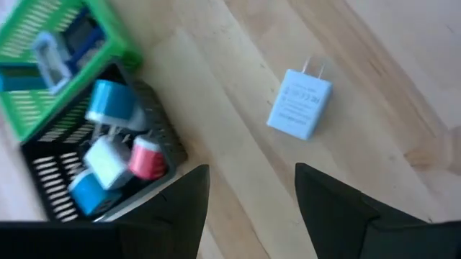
Could you work out how far sideways the hand must move to line up with the white charger block?

About 4.0 cm right, I think.

In this wrist-cam shot, is the green tray at x=108, y=49 on the left or the right side of the fingers?

From what I can see, left.

What's the approach distance from the fingertips to the white charger block?

That'd be 7.4 cm.

Test item: indicate whether the black tray at x=162, y=140 is located left or right of the gripper.

I'd say left.

Is it an upward or downward move in the gripper's image to point at the white charger block?

In the picture, up.

In the picture from the camera on the wrist, what's the up/down difference between the green tray at x=108, y=49 and the gripper's direction line?

5.4 cm up in the wrist view.

